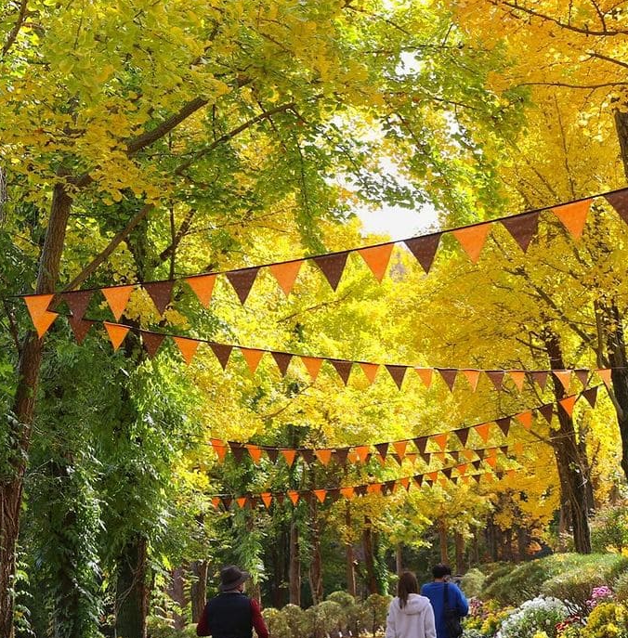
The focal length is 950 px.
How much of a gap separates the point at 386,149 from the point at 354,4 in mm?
2591

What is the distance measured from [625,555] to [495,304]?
4849 mm

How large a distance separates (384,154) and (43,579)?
6.79 metres

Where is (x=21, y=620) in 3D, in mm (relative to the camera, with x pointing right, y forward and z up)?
(-3367, 11029, -3486)

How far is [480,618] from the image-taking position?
35.4 ft

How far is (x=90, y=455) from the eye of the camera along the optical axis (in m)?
11.4

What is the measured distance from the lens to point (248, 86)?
898cm

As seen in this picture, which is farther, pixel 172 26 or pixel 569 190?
pixel 569 190

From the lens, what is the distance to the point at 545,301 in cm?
1428

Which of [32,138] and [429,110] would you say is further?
[429,110]

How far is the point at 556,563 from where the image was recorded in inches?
540

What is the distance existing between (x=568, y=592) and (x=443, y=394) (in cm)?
974

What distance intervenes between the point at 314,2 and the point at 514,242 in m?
6.88

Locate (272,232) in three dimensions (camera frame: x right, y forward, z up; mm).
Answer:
(-594, 13924, 1247)

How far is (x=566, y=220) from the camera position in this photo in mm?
6734

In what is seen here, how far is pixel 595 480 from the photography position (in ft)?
81.9

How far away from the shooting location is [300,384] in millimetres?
21836

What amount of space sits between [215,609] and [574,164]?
8.09m

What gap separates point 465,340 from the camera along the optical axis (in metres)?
15.8

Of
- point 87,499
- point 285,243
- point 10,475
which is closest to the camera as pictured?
point 10,475

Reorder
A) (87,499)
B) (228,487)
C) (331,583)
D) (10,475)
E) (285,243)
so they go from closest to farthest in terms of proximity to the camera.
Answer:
(10,475) → (87,499) → (285,243) → (228,487) → (331,583)

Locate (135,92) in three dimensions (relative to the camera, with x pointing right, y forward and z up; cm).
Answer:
(-147, 803, 187)

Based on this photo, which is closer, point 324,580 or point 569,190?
point 569,190
